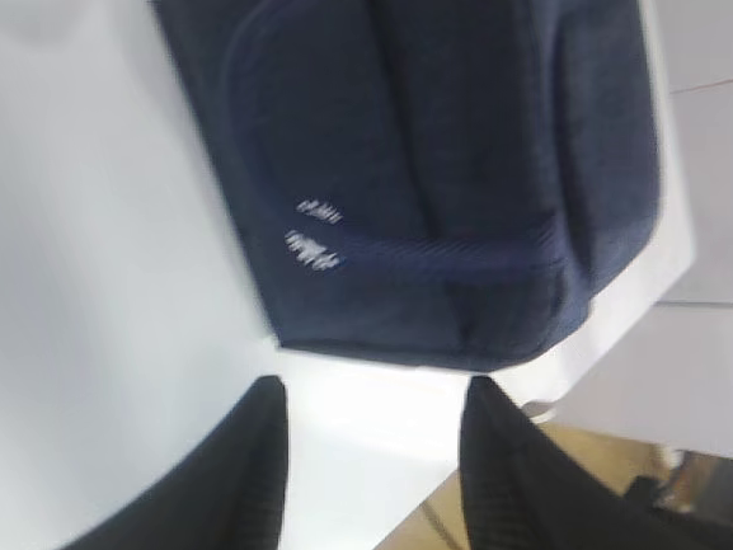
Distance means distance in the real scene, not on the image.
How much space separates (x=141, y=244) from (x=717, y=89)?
24.93 inches

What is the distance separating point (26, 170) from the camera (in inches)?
11.01

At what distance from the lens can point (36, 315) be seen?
0.919ft

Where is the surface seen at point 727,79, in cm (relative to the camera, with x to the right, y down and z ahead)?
(38.4, -20.8, 66.5)

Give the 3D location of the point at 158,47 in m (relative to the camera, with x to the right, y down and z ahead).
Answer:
(-0.113, -0.123, 0.337)

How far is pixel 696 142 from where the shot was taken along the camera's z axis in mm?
707

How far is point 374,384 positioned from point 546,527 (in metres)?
0.397

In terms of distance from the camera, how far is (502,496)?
9.4 cm

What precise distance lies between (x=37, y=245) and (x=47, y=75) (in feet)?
0.262

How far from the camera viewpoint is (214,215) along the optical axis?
35.8cm

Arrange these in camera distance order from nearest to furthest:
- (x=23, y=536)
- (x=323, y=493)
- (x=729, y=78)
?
(x=23, y=536) < (x=323, y=493) < (x=729, y=78)

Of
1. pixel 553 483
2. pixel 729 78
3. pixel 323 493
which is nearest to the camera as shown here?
pixel 553 483

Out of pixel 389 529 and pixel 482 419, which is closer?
pixel 482 419

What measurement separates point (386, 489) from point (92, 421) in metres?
0.244

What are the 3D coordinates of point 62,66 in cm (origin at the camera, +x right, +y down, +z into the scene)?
(-14.4, -9.9, 29.6)

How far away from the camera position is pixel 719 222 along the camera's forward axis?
0.734 m

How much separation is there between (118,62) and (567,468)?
0.309 metres

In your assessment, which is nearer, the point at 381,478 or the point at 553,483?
the point at 553,483

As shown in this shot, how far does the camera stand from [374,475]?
0.462m

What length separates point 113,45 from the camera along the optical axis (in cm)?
31.7

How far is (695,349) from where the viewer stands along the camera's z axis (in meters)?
0.815

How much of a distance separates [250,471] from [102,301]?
246 millimetres

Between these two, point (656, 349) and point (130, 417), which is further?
point (656, 349)
